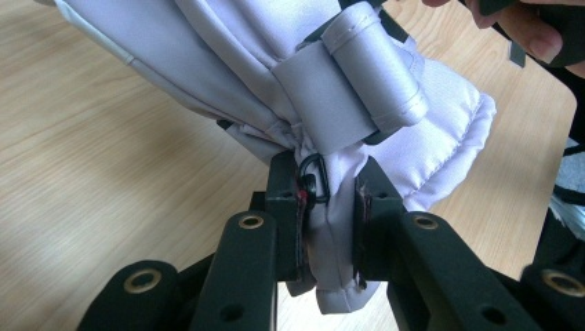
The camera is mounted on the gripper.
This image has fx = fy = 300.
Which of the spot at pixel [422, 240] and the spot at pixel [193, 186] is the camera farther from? the spot at pixel [193, 186]
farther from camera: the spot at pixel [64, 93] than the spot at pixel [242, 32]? yes
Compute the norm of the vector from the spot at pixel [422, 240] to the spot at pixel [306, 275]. ~4.1 centimetres
